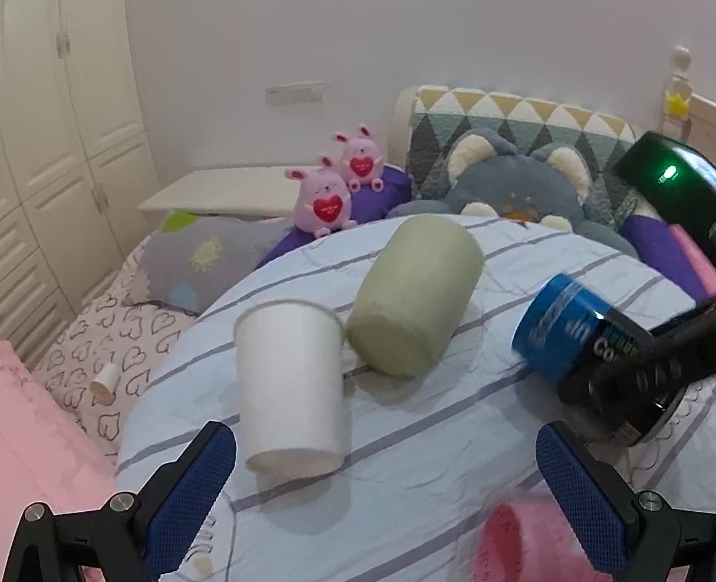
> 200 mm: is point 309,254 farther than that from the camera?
Yes.
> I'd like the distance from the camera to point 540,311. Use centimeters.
Roughly 19.4 cm from the viewpoint.
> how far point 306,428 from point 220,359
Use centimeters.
I get 13.1 cm.
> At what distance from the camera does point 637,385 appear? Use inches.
Roughly 4.4 in from the viewpoint.
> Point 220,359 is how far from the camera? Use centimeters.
It's 26.7 cm away.
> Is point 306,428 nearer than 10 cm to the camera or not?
No.
